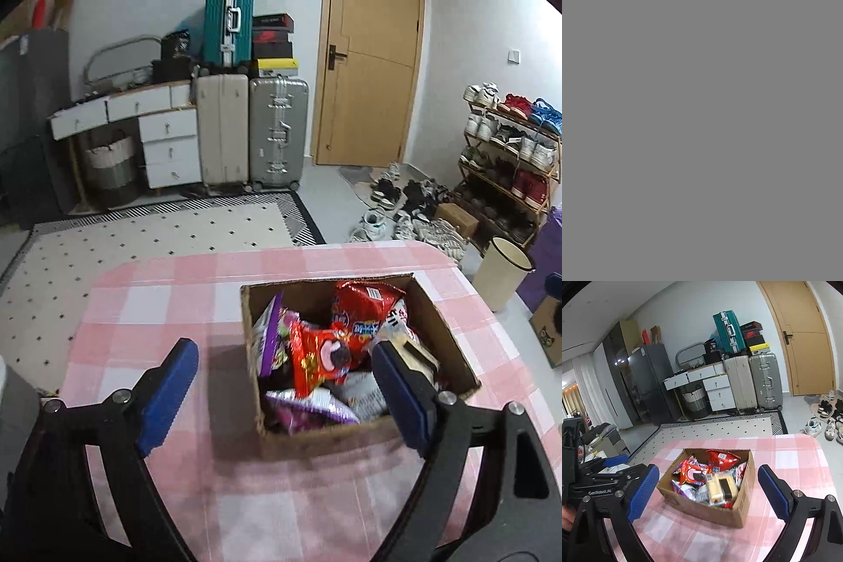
depth to the open cardboard box at <443, 328> = 28 centimeters
range the open cardboard box at <443, 328> to the pink check cloth at <162, 303> = 44 centimeters
Euclidean the red packet at <322, 354>–the surface at <272, 117> = 179 centimeters
which farther the white drawer desk at <166, 129> or the surface at <409, 69> = the surface at <409, 69>
nearer the camera, the pink check cloth at <162, 303> or the cream bin at <504, 276> = the pink check cloth
